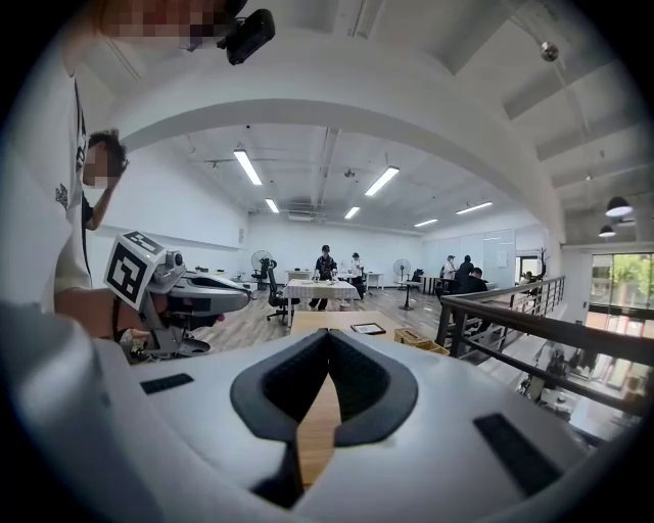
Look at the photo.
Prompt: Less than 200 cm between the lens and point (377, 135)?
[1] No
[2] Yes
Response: [2] Yes

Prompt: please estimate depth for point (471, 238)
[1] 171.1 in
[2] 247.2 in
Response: [1] 171.1 in

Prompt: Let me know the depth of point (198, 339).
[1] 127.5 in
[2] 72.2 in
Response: [2] 72.2 in

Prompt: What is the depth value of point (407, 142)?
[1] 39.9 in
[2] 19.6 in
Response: [1] 39.9 in

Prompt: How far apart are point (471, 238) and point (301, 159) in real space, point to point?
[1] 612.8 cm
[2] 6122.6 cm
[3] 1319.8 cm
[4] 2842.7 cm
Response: [1] 612.8 cm

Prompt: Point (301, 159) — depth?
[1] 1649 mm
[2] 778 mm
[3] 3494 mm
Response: [3] 3494 mm

